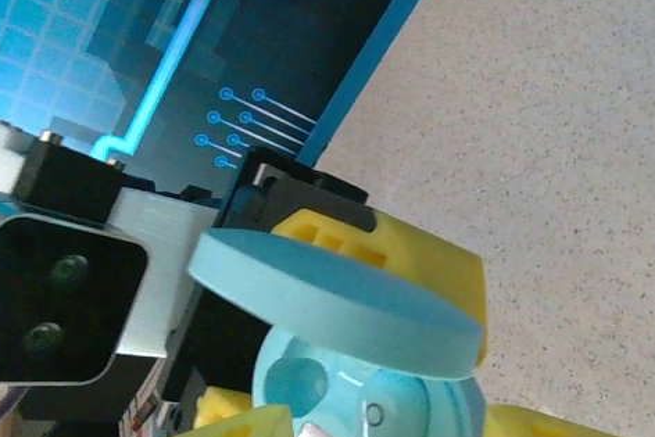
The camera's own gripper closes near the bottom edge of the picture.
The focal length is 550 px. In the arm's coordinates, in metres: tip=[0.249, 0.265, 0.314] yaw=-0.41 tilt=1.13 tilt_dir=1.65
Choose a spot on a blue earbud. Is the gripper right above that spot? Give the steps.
Blue earbud: at (394, 405)
Where the gripper would land: (418, 435)
Gap right in the picture: about -0.004 m
Gap up in the picture: about 0.006 m
Picture right, in the arm's axes = (cos(yaw), sin(yaw)) = (cos(-0.41), sin(-0.41)) = (0.917, -0.399)
Picture up, in the arm's axes = (-sin(yaw), cos(yaw)) = (0.399, 0.917)
Move = gap right * picture right + gap up * picture up = -0.004 * (0.917, -0.399) + 0.006 * (0.399, 0.917) = (-0.001, 0.007) m
Target = tip + move = (0.249, 0.265) + (-0.001, 0.007) = (0.248, 0.272) m
Length of the move = sqrt((-0.001)^2 + 0.007^2) = 0.007 m
Lined up (within 0.02 m)? 0.007 < 0.02, so yes
